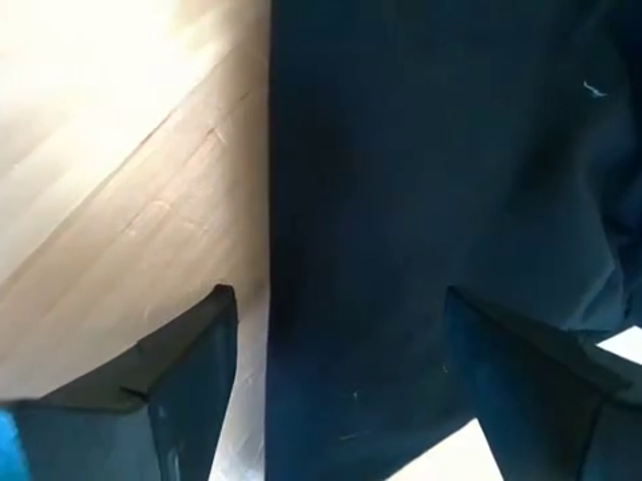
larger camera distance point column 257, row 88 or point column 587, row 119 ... Point column 587, row 119.
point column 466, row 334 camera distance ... 0.09 m.
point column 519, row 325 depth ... 0.08 m.
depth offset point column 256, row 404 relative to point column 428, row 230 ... -0.02 m.
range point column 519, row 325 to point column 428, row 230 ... 0.06 m.
